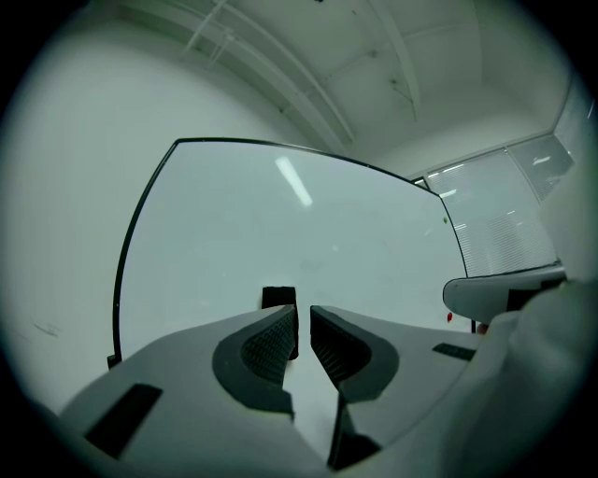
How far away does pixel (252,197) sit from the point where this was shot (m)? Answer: 0.285 metres
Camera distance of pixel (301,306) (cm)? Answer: 23.3 centimetres
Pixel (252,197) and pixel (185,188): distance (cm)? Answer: 15.7 centimetres
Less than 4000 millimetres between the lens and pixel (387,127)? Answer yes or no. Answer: yes
